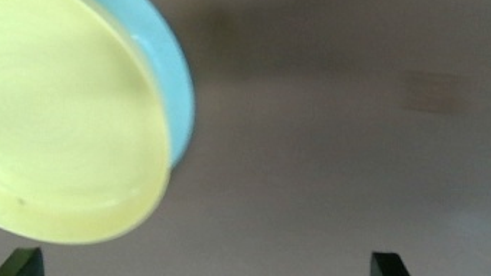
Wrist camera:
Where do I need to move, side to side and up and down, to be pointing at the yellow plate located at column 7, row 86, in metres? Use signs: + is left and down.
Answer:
[0.123, -0.028]
